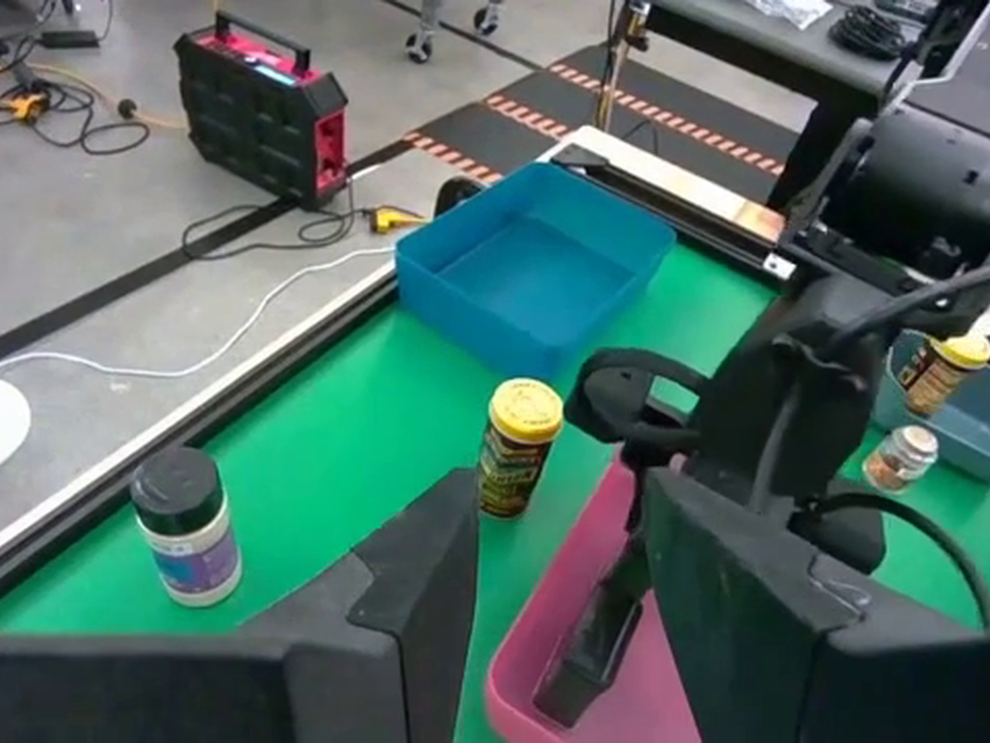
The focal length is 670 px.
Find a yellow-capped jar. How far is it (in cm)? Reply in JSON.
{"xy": [518, 444], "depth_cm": 44.0}
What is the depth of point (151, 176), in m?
2.122
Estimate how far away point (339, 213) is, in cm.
215.7
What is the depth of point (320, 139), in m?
1.965
